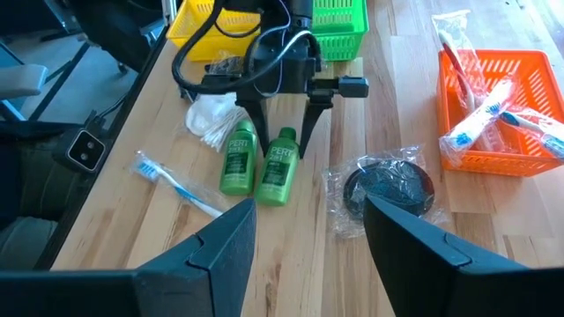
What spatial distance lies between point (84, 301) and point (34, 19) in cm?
298.7

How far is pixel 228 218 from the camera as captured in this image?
0.083m

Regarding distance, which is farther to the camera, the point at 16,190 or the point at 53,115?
the point at 53,115

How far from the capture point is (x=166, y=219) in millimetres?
338

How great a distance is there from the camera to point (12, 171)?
1.983 ft

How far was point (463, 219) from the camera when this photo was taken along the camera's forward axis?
29.3 cm

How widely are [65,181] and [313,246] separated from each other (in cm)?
59.8

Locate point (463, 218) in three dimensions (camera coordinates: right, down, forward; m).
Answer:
(0.183, 0.064, 0.293)

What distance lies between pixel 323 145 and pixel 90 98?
1.894 m

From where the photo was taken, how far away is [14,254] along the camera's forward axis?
52.3 centimetres

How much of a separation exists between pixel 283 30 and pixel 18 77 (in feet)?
2.563

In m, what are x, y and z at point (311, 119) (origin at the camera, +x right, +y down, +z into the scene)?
(0.027, -0.044, 0.324)

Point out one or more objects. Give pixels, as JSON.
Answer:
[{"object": "orange mesh tray", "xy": [500, 163]}, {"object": "clear-wrapped blue-and-white toothbrush", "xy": [176, 183]}]

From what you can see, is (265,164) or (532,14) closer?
(265,164)

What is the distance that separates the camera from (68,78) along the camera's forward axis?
1864mm

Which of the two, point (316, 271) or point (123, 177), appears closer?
point (316, 271)

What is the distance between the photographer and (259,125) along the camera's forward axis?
33.2 cm

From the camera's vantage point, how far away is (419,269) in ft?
0.228
